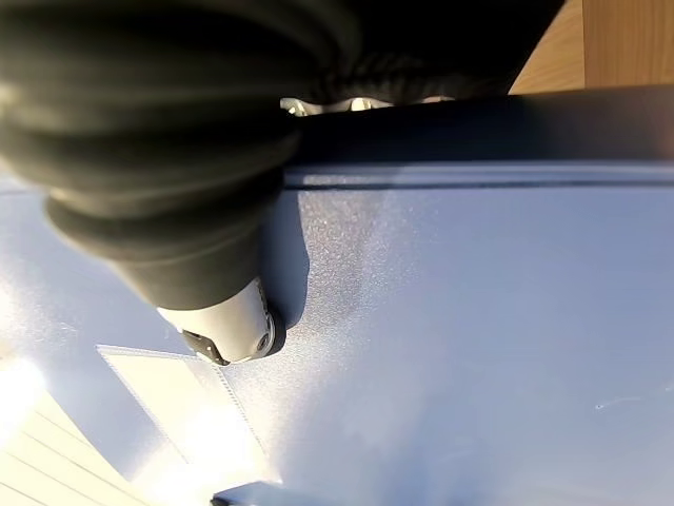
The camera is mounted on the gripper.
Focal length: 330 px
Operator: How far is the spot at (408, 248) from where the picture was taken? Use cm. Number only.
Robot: 8.1
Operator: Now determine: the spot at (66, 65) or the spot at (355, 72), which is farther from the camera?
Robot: spot at (355, 72)
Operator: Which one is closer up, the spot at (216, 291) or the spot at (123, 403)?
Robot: spot at (216, 291)
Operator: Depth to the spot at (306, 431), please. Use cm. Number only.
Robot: 15.0
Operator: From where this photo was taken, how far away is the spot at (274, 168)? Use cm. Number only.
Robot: 7.3
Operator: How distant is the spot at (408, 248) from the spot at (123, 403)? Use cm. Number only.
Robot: 17.2
